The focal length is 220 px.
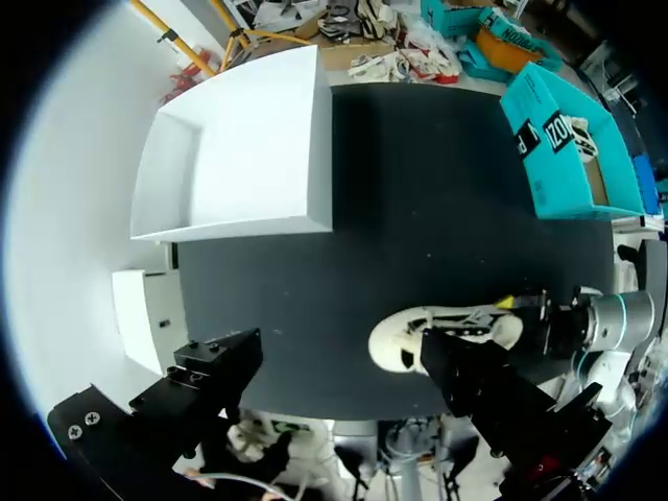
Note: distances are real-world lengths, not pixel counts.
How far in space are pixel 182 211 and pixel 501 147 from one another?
71.0 cm

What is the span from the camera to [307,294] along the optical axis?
1.207ft

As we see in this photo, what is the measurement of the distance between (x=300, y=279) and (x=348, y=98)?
1.188 ft

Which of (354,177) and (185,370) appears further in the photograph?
(354,177)

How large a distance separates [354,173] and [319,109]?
0.130 meters

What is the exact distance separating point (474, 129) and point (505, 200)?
152 mm

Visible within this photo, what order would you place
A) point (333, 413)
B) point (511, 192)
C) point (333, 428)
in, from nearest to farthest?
1. point (511, 192)
2. point (333, 413)
3. point (333, 428)

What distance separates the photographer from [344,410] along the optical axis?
14.14 inches

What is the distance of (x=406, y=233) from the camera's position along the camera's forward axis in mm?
345

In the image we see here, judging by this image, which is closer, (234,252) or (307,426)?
(234,252)

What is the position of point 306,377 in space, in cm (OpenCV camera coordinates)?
(-6.4, 22.8, 37.0)

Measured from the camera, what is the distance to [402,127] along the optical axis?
0.344 meters

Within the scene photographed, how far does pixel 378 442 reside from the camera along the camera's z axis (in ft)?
2.643

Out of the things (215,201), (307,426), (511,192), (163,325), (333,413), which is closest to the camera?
(511,192)

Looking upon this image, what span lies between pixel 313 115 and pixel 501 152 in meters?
0.362

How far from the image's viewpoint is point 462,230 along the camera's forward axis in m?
0.331

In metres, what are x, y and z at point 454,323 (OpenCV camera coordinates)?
(0.169, 0.098, 0.285)

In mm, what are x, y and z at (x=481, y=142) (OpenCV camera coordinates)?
(273, -221, 321)

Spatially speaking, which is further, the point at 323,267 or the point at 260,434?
the point at 260,434

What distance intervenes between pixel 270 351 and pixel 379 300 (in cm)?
22.7

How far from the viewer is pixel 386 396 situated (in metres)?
0.347

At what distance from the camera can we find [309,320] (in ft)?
1.206

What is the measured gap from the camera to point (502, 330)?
0.291m
